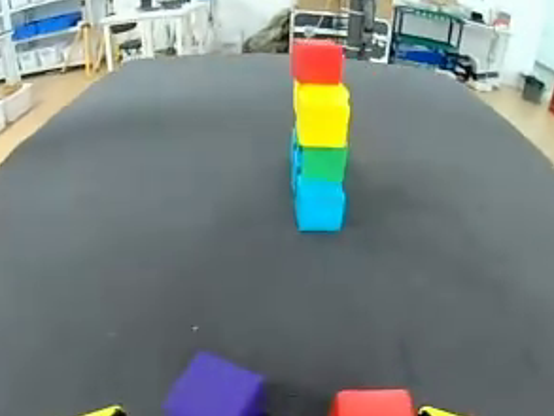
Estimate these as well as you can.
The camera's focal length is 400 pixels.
Input: How far apart are pixel (x=203, y=38) and pixel (x=343, y=364) in real space, point to point in meters?
Output: 3.97 m
Input: What depth does the camera see pixel (x=203, y=38) at in meters?
Output: 3.66 m
Input: What distance is pixel (x=343, y=364) from the camera at in meters?
Output: 0.18 m
Input: distance from camera to pixel (x=528, y=282) in meters?
Output: 0.24 m
